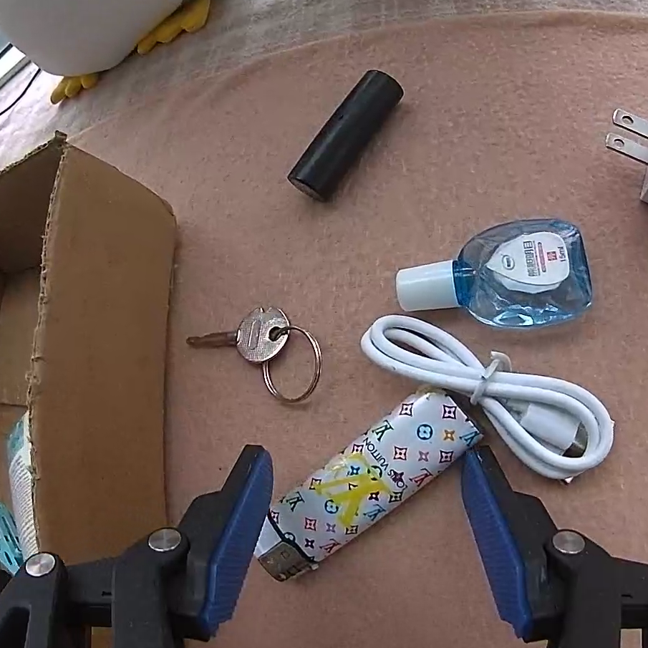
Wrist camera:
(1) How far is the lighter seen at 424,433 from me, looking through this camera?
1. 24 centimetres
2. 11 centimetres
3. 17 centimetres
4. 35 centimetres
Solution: 2. 11 centimetres
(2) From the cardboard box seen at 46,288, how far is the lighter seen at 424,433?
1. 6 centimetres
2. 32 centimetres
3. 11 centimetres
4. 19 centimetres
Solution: 3. 11 centimetres
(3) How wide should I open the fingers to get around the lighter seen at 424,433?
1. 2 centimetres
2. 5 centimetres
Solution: 1. 2 centimetres
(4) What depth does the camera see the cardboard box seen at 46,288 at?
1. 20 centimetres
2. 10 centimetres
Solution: 2. 10 centimetres
